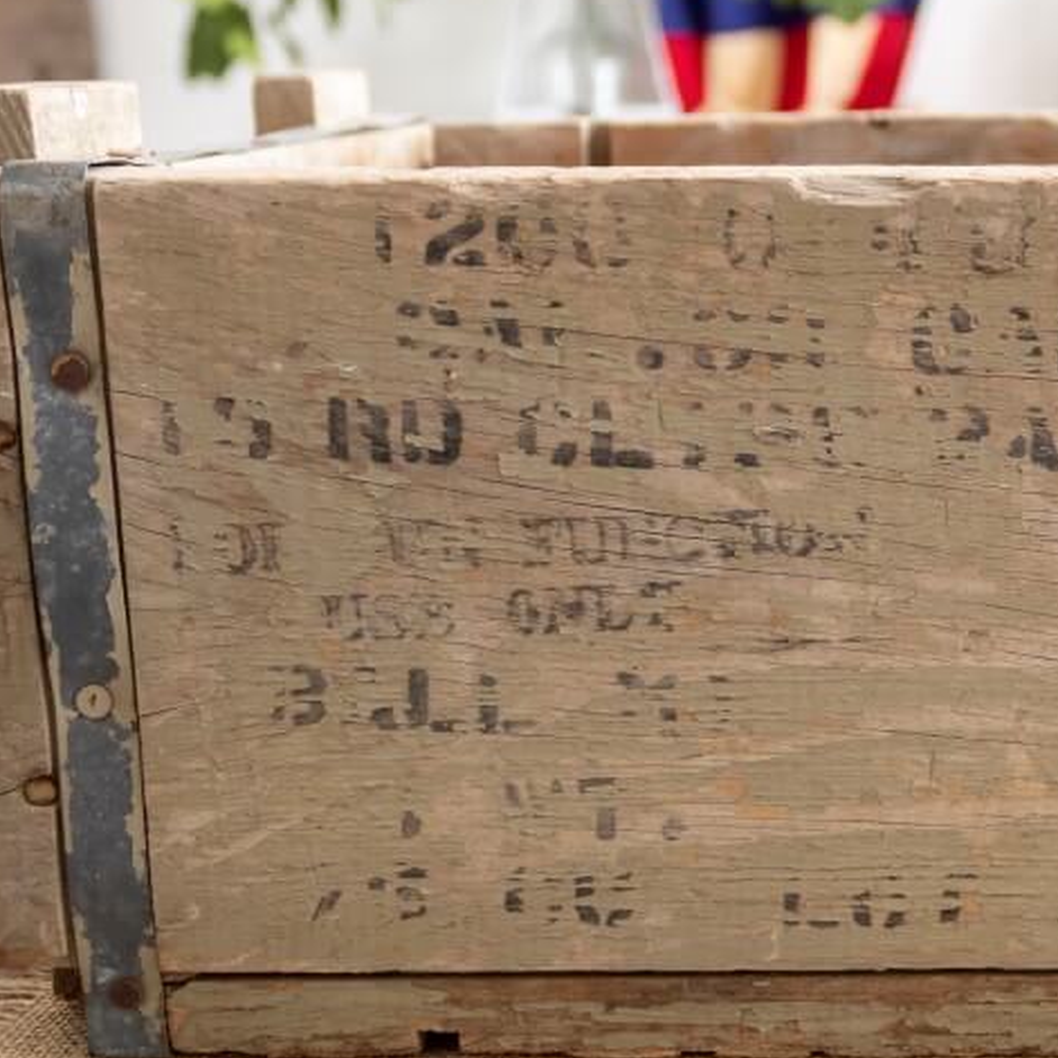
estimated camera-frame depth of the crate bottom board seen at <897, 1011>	63.9 centimetres
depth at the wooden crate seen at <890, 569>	62.1 centimetres
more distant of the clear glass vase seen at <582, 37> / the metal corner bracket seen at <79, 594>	the clear glass vase
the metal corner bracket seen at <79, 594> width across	2.0 centimetres
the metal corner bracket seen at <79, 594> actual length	22.0 centimetres
